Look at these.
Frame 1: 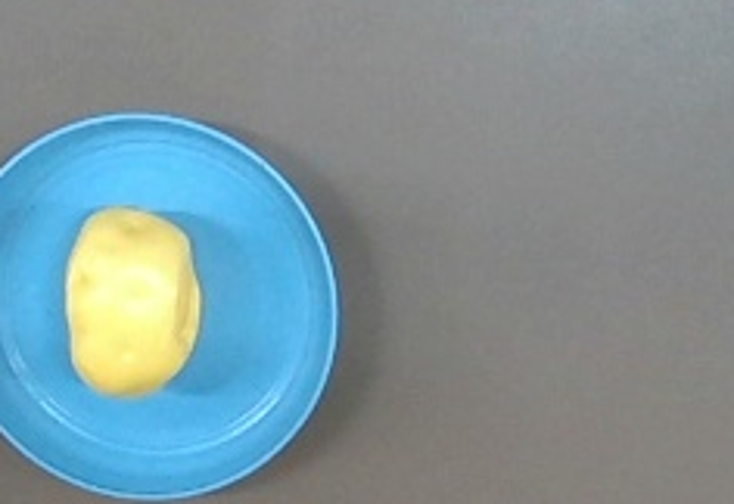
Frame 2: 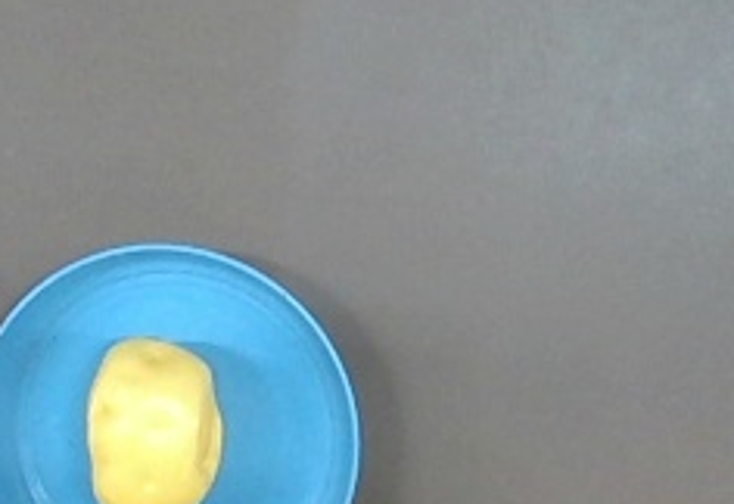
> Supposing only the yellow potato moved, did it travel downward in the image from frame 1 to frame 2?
yes
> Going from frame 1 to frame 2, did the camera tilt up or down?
up
